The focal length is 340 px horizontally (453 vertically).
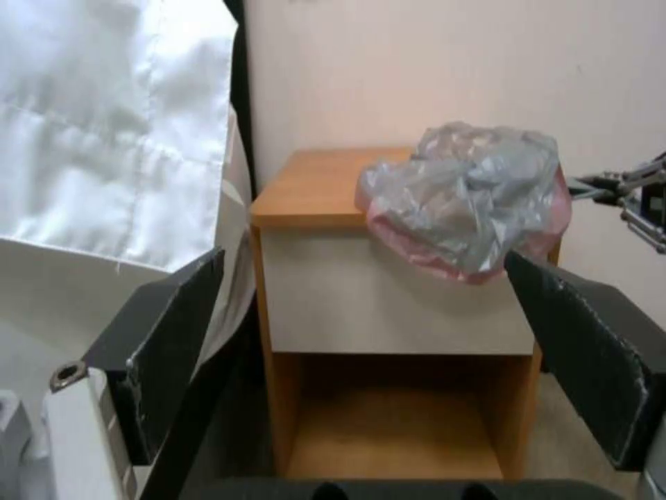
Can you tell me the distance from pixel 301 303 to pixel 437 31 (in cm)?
48.6

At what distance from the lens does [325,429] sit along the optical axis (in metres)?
0.658

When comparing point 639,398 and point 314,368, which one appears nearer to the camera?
point 639,398

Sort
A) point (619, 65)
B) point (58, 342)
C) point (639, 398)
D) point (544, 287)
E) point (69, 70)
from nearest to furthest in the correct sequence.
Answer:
point (639, 398) < point (544, 287) < point (69, 70) < point (58, 342) < point (619, 65)

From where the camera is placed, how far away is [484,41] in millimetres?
649

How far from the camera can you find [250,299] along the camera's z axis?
0.559 m

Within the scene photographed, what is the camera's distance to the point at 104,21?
0.526 feet

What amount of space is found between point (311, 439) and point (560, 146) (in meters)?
0.672

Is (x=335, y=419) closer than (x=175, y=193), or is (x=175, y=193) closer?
(x=175, y=193)

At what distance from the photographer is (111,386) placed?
0.070 metres

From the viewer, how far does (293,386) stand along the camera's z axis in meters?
0.630

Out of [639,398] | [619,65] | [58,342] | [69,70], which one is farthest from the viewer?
[619,65]

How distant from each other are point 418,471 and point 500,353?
237 millimetres

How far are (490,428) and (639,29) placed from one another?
24.47 inches

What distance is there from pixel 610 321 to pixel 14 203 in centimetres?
22.7

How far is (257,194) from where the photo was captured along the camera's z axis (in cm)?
78.5

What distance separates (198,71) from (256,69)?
590 millimetres

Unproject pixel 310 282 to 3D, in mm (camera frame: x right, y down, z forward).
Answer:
(-29, 33, 457)

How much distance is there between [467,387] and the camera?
71.4cm

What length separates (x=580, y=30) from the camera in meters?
0.627

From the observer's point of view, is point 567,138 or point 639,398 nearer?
point 639,398

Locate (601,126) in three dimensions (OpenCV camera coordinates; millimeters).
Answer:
(545, -188, 669)

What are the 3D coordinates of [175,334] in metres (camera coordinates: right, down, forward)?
(-0.041, 0.017, 0.089)
